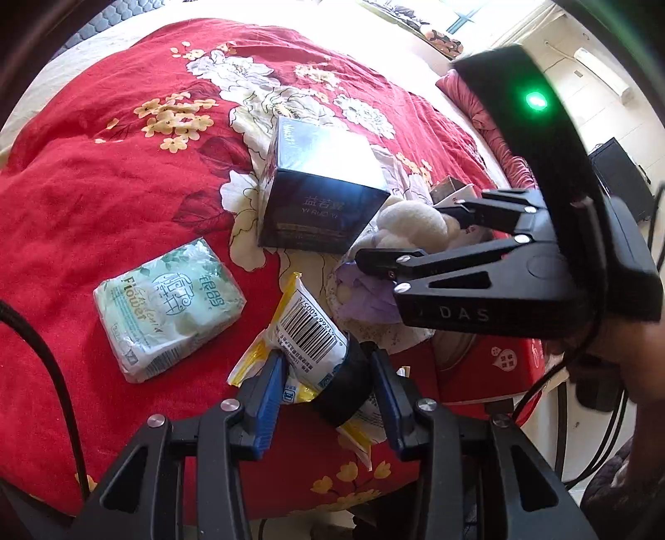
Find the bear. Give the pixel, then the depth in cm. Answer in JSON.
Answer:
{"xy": [411, 219], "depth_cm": 16.3}

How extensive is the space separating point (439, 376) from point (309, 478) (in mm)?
136

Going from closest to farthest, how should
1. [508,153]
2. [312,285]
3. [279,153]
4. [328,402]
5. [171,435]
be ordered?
[171,435] → [328,402] → [279,153] → [312,285] → [508,153]

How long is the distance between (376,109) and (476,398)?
1.425ft

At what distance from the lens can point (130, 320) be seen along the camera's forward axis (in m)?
0.093

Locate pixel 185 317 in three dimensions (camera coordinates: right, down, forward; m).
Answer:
(-0.070, 0.013, 0.110)

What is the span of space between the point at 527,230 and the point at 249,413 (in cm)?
13.9

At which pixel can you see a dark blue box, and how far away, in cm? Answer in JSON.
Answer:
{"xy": [320, 195], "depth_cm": 14.4}

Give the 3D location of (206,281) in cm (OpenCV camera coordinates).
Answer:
(-6.4, -0.5, 12.1)

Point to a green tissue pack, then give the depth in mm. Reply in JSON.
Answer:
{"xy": [166, 308], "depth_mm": 105}

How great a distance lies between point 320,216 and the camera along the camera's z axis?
16.1 cm

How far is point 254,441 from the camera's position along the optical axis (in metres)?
0.063

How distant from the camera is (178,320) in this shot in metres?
0.108

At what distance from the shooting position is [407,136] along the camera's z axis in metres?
0.349

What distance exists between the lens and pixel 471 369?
17.1cm

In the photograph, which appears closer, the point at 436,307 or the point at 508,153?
the point at 436,307

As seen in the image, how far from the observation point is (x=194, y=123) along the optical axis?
17.2cm

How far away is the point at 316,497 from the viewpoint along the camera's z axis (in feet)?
0.420

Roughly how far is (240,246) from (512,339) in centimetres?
20.3
